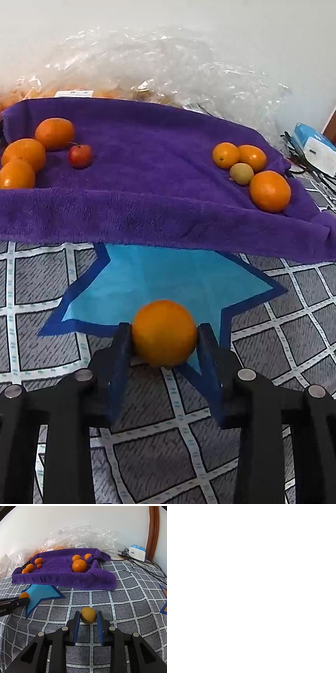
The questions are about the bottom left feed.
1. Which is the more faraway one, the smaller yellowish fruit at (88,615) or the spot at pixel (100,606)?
the spot at pixel (100,606)
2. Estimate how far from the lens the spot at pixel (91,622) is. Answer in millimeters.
111 mm
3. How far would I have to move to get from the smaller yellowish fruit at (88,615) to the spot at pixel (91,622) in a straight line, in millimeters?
14 mm
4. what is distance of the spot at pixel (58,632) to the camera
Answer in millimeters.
68 mm
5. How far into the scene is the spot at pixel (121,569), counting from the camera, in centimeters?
23.1 cm
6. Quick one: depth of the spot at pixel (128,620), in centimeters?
11.8 cm
